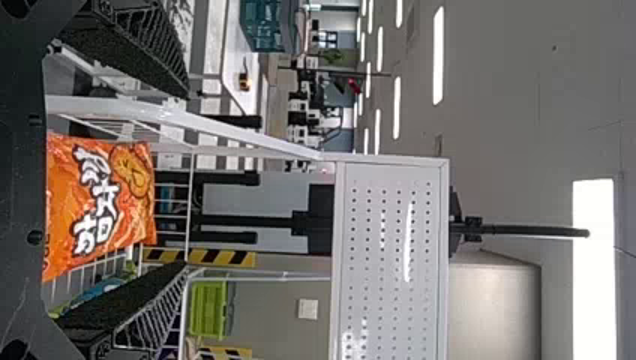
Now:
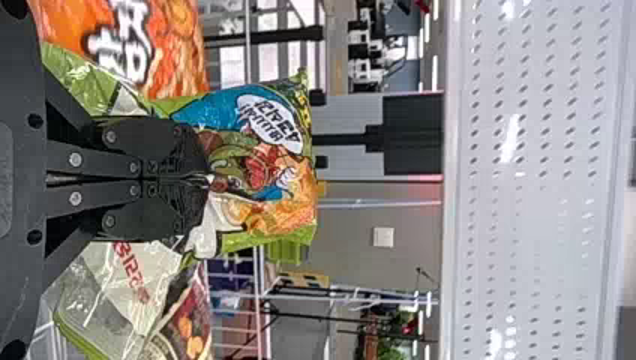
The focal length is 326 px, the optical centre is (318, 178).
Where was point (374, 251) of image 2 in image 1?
[299, 323]
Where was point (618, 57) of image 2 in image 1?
[437, 225]
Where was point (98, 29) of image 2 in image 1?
[82, 216]
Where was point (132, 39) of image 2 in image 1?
[104, 214]
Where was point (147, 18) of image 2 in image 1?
[117, 194]
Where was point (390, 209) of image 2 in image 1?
[315, 281]
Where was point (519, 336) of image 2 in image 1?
out of view
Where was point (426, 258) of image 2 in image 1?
hidden
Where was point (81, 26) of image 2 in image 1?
[72, 217]
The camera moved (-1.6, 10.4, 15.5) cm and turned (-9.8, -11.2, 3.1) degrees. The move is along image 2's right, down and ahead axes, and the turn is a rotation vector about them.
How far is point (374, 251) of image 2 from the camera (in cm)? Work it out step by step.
In image 1: (299, 323)
Lens distortion: small
With the camera's turn undone = (299, 323) rotated by (9.8, 11.2, -3.1) degrees = (368, 260)
Disparity in y = 260 - 251 = 9 px, too small to triangulate
Depth by eye ≈ 210.2 cm
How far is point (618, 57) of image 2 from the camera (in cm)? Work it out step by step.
In image 1: (437, 225)
Lens distortion: small
With the camera's turn undone = (437, 225) rotated by (9.8, 11.2, -3.1) degrees = (516, 162)
Disparity in y = 162 - 57 = 105 px
Pixels from centre = 162 - 178 = -16 px
Depth = (focal length * move down - pixels from centre * move ahead) / disparity = (326 * 10.4 - (-16) * 15.5) / 105 = (3390.4 - (-248)) / 105 = 3638.4 / 105 = 34.7 cm
